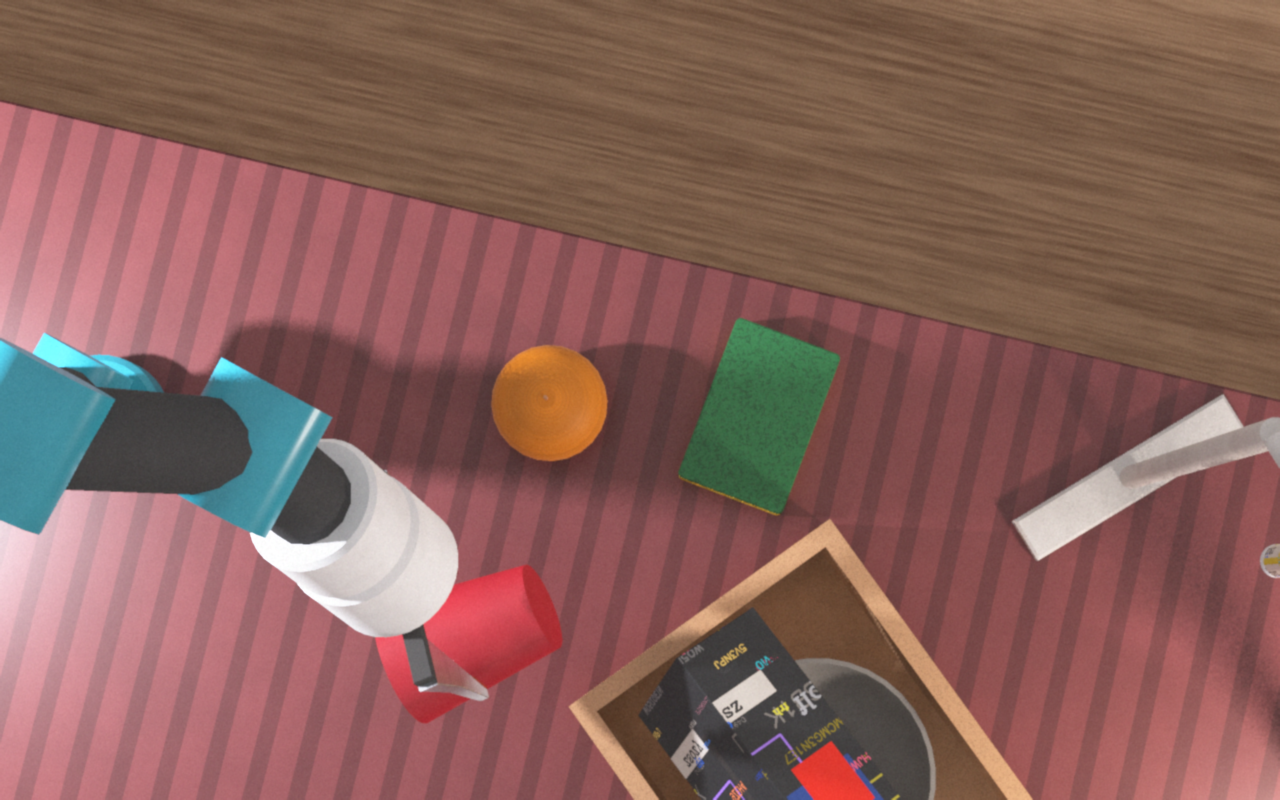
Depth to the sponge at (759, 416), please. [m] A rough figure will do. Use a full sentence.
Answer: In camera coordinates, the sponge at (759, 416) has a depth of 1.6 meters.
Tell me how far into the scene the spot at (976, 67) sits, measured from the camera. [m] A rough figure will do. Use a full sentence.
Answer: The range from the camera to the spot at (976, 67) is 2.3 meters.
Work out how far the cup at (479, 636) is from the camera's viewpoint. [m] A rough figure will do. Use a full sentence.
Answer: Relative to the camera, the cup at (479, 636) sits at a depth of 1.4 meters.
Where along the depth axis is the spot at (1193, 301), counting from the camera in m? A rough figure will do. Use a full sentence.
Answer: The depth of the spot at (1193, 301) is 2.3 meters.
